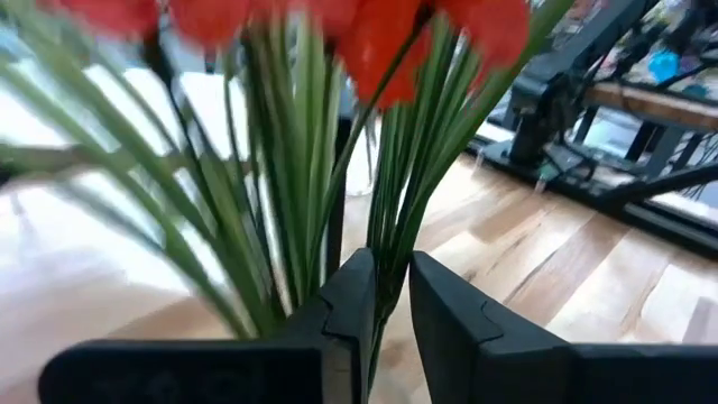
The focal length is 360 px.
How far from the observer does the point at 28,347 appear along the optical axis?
0.869 feet

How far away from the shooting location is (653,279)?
1.343ft

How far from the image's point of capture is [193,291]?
32.7 centimetres

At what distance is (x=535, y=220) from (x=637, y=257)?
0.405ft

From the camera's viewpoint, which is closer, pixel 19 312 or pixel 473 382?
pixel 473 382

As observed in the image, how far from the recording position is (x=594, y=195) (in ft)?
1.74

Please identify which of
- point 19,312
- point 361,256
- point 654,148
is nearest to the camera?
point 361,256

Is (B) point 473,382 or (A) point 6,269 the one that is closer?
(B) point 473,382

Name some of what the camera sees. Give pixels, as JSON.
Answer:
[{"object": "red flowers", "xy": [379, 63]}]

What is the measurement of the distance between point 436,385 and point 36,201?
516 mm

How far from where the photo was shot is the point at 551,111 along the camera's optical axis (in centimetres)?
53.0

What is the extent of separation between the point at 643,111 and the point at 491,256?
1260 millimetres

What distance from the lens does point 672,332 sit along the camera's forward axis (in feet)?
1.13

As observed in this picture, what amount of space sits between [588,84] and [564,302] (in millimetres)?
349

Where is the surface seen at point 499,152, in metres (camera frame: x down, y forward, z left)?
(-0.092, 0.626, -0.239)

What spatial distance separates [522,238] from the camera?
45.7 centimetres

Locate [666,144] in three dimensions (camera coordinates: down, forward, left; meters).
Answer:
(-0.215, 1.269, -1.079)

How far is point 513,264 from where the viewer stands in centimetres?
41.2
